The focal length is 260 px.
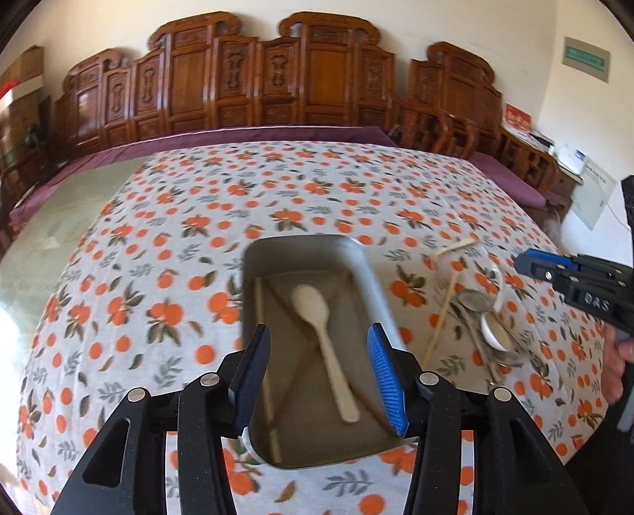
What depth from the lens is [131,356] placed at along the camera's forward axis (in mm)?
198

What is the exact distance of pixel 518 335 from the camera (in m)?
0.249

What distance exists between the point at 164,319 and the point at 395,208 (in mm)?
387

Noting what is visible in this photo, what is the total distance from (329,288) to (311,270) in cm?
3.0

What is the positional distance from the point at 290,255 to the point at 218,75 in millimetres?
1237

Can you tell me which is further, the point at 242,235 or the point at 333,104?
the point at 333,104

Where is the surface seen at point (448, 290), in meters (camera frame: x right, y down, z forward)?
(0.169, 0.041, 0.298)

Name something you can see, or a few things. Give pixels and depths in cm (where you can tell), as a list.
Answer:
- glass-topped bare strip (32,249)
- orange-print tablecloth (162,283): 27.1 cm
- grey metal tray (373,283): 23.4 cm
- chopstick (444,310): 27.1 cm
- cream spoon (321,329): 24.0 cm

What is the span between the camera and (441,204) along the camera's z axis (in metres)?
0.465

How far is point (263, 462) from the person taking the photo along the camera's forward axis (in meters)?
0.118

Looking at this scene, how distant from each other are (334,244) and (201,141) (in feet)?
3.252

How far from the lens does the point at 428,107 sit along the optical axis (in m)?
0.801

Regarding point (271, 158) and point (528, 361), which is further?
point (271, 158)

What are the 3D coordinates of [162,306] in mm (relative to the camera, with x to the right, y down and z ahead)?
(-173, 54, 247)

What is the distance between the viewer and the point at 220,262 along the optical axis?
304mm

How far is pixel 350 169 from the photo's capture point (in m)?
0.533

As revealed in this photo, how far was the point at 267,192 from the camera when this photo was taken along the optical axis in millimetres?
431

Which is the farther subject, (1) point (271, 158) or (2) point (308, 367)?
(1) point (271, 158)
